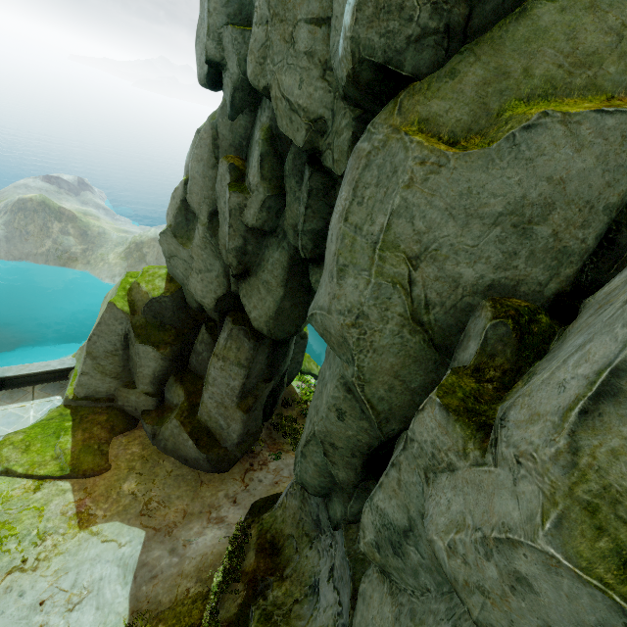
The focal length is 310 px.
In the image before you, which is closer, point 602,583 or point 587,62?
point 602,583

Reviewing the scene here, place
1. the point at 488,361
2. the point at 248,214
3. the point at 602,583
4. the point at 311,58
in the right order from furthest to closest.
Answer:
the point at 248,214 > the point at 311,58 > the point at 488,361 > the point at 602,583

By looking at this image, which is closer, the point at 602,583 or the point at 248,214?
the point at 602,583

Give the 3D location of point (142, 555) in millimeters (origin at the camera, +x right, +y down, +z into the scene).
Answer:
(-5781, 8200, 10602)

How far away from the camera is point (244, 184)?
9117 mm

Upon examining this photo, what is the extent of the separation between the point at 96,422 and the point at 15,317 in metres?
34.0

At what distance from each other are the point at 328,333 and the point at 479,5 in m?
3.87

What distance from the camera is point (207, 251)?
452 inches

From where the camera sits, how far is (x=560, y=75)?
10.8 feet

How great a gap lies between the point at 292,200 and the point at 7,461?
47.0ft

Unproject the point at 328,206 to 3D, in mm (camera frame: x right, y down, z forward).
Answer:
(315, -2228, 6512)

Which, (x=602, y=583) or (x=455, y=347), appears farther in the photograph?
(x=455, y=347)

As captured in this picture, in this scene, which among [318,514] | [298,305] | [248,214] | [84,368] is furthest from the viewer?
[84,368]

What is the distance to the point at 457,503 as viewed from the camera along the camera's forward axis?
237cm

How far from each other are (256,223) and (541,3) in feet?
22.5

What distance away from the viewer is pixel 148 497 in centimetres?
1226

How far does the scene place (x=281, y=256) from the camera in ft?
29.6

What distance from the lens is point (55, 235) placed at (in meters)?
42.0

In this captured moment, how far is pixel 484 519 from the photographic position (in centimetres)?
206

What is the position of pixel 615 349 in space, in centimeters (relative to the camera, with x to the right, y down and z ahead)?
(167, 20, 174)

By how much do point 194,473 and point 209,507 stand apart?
5.52 ft

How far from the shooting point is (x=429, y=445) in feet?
8.95

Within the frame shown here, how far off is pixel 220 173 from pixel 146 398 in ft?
35.8
